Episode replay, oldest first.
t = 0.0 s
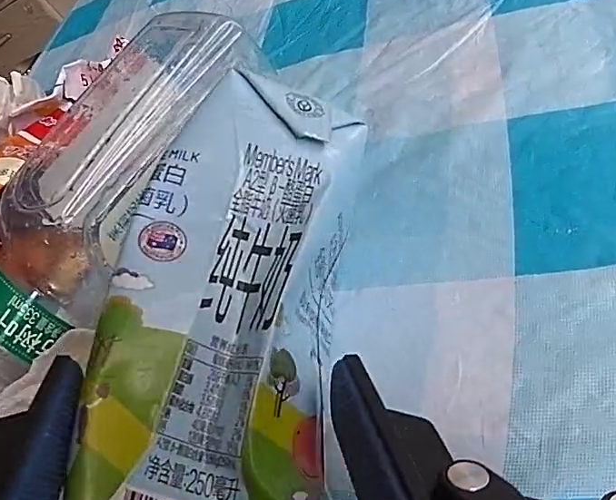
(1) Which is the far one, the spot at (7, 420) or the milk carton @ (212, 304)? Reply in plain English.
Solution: The milk carton @ (212, 304) is further.
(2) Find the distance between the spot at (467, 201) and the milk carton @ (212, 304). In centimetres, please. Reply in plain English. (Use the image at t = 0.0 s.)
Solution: Straight line: 8.5 cm.
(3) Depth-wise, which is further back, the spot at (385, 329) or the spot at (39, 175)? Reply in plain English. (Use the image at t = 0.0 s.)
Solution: That's the spot at (39, 175).
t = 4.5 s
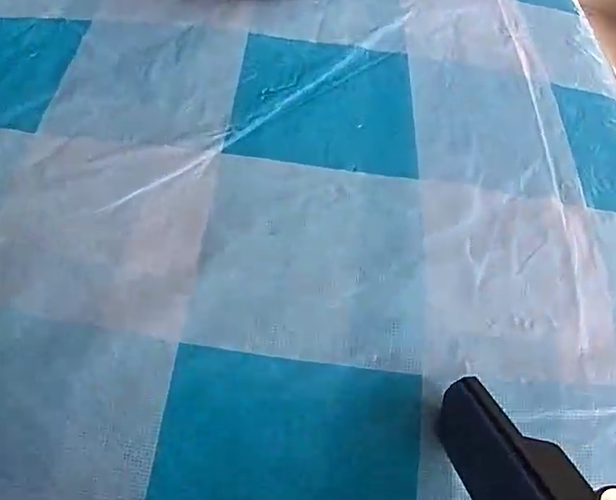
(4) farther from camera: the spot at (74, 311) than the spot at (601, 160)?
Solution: no
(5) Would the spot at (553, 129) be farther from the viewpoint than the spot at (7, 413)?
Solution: yes
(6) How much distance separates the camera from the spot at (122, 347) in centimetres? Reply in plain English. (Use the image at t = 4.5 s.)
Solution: The depth is 11.7 cm.
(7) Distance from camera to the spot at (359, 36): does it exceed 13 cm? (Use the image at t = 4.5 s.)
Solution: yes
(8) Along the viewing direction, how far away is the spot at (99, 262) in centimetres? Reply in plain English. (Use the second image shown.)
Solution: 12.7 cm from the camera.
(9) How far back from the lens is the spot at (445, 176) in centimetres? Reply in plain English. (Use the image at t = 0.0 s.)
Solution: I'd estimate 16.6 cm.
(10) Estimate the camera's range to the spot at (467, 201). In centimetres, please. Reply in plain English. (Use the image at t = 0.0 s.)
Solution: The depth is 15.8 cm.
